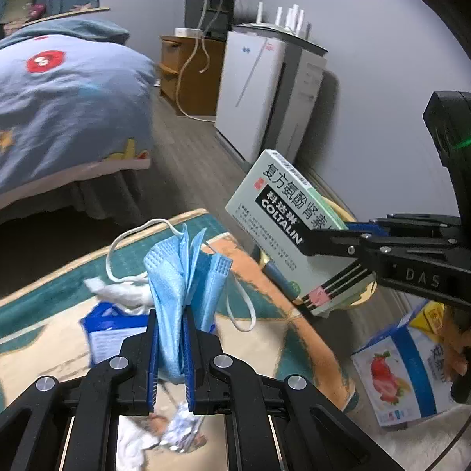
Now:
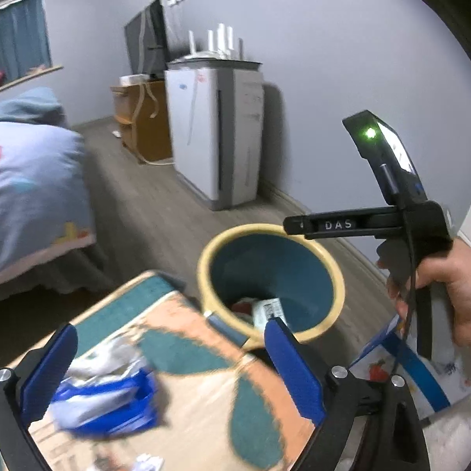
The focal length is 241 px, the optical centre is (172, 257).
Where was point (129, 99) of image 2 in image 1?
[181, 50]
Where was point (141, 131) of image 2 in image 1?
[186, 83]
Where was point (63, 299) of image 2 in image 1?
[87, 227]
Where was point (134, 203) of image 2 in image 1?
[169, 149]
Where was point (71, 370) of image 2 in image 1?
[115, 295]
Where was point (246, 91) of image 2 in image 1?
[308, 71]
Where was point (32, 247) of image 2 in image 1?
[81, 157]
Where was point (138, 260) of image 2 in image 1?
[169, 203]
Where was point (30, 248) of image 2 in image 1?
[78, 159]
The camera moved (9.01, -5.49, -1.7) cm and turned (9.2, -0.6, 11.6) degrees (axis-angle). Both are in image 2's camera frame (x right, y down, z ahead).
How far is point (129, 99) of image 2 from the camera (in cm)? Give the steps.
Same point in image 1: (181, 50)
Lens distortion: too large to triangulate
Depth ≈ 109.7 cm
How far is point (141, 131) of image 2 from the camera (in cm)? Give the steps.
Same point in image 1: (186, 83)
Lens distortion: too large to triangulate
Depth ≈ 122.8 cm
